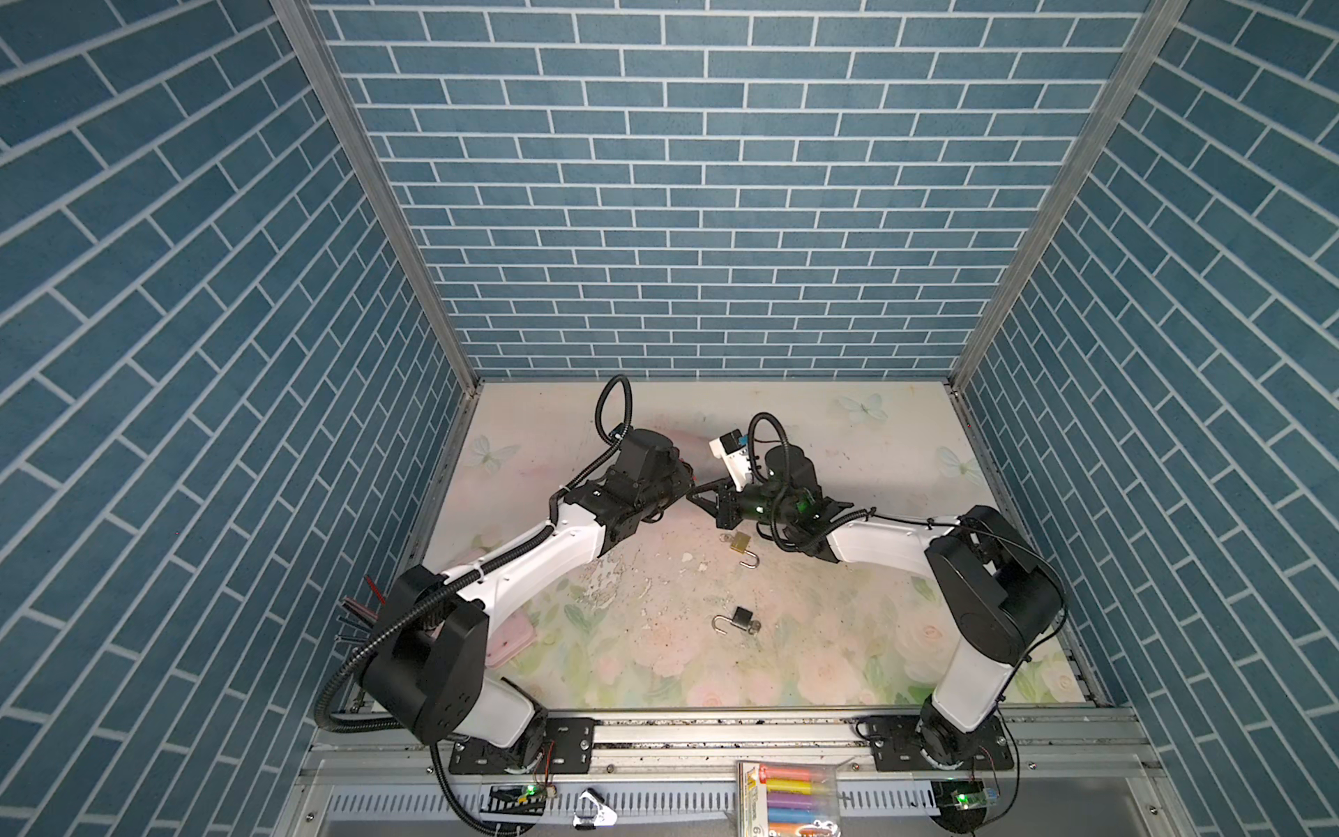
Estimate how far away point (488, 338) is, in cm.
118.0
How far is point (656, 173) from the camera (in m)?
0.891
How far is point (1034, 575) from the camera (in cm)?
50.8
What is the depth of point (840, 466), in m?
1.083
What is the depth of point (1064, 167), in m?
0.888
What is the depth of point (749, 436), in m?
0.780
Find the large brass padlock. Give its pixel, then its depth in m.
(740, 542), 0.961 m
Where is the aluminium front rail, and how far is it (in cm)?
(1115, 744), 77.3 cm
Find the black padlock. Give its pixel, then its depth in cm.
(744, 619), 86.8 cm
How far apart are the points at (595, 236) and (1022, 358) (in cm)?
89.3
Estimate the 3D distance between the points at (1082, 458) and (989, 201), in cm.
48.8
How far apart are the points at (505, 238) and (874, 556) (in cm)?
86.4
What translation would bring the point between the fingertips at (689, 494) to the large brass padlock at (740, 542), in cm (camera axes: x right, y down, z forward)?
9.4, 10.2, 9.1
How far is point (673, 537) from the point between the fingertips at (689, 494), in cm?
14.7
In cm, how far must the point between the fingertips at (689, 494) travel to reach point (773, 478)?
18.6
